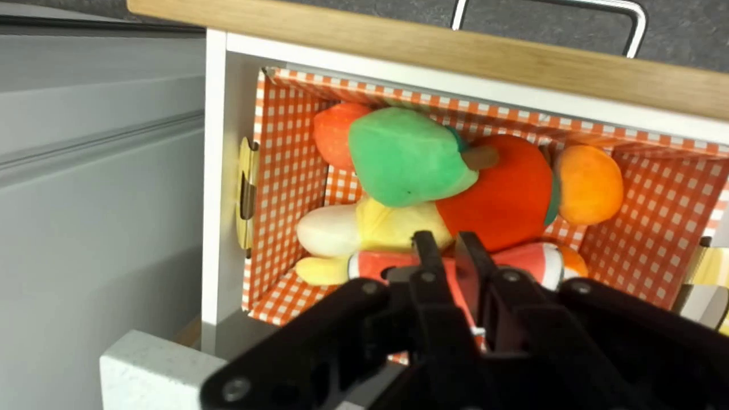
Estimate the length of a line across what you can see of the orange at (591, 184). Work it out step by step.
True span ≈ 4.0 cm
Opposite edges: (560, 185), (623, 184)
Span in pixels = √((623 − 560)² + (185 − 184)²) = 63 px
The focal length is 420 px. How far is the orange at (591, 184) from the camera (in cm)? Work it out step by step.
Depth = focal length × true span / span in pixels = 420 × 4.0 / 63 = 26.7 cm
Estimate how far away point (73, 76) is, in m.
0.332
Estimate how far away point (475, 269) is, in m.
0.139
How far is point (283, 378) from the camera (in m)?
0.087
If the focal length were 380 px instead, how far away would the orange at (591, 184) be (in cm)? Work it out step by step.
Depth = focal length × true span / span in pixels = 380 × 4.0 / 63 = 24.1 cm
